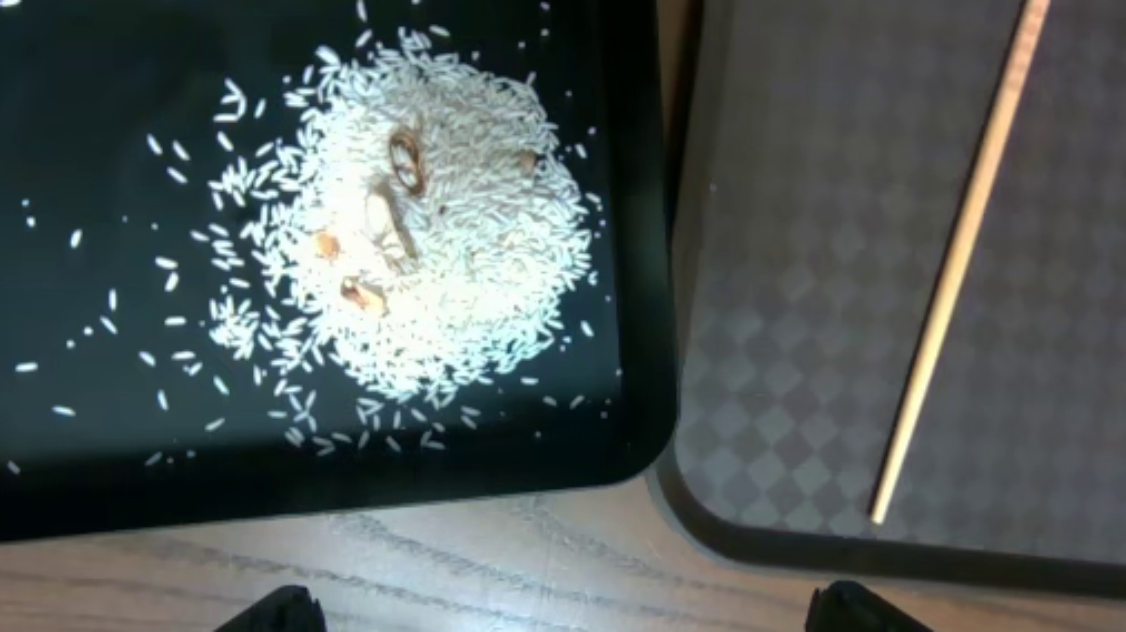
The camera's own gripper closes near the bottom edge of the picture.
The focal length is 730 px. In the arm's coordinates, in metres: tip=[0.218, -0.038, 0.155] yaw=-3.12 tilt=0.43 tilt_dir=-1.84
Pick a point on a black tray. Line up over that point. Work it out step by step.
Black tray: pixel (5, 101)
Spot straight below the gripper: (496, 440)
Error right in the picture ≈ -0.163 m
Error up in the picture ≈ 0.114 m
Picture right, in the arm's axes = (cos(yaw), sin(yaw)) = (cos(-3.12), sin(-3.12)) = (-1.000, -0.022)
Picture up, in the arm's axes = (-sin(yaw), cos(yaw)) = (0.022, -1.000)
Move = error right × picture right + error up × picture up = -0.163 × (-1.000, -0.022) + 0.114 × (0.022, -1.000) = (0.166, -0.110) m
Target = tip + move = (0.218, -0.038) + (0.166, -0.110) = (0.384, -0.148) m
Distance to move = √(0.166² + (-0.110)²) = 0.199 m
Already lined up (within 0.02 m)? 0.199 ≥ 0.02, so no
